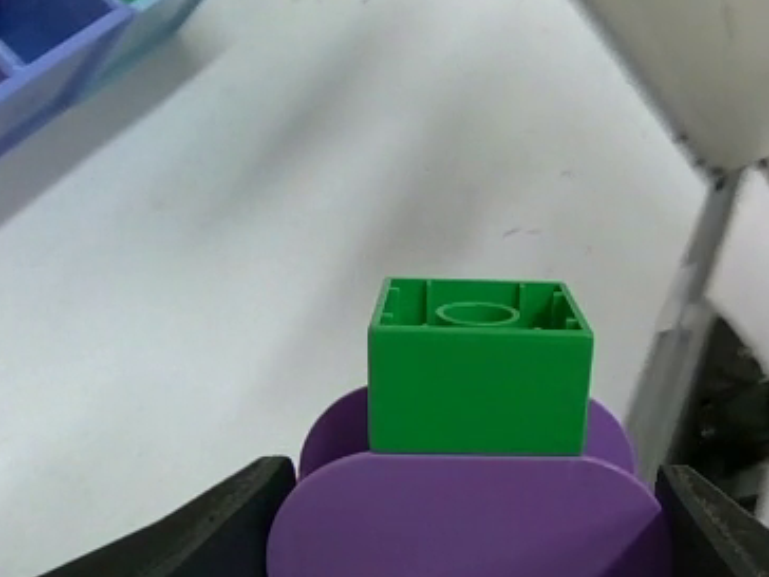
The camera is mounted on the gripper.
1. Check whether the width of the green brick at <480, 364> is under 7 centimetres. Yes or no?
yes
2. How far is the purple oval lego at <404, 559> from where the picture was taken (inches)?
5.0 inches
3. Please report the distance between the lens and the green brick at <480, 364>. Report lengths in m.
0.117 metres
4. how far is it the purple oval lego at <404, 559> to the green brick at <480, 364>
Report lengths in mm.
33 millimetres
